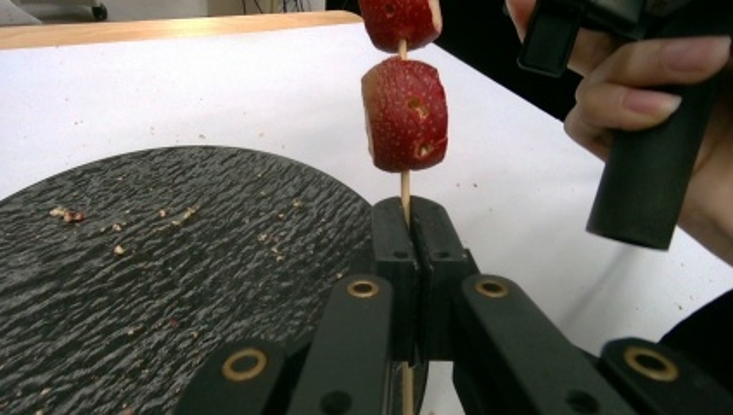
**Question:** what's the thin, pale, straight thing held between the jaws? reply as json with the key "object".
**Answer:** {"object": "wooden skewer"}

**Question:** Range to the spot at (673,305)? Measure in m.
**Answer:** 0.247

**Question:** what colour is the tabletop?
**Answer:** the tabletop is white.

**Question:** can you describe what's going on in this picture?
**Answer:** a black gripper is holding a wooden skewer with chunks of red-skinned fruit on it, above a white table. a round, dark, textured plate with some crumbs on it sits to the left. on the right, a person's hand is holding a black handle.

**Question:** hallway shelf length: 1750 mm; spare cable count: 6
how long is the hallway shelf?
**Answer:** the hallway shelf is 1750 mm long.

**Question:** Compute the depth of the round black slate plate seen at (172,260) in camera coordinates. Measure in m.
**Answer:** 0.185

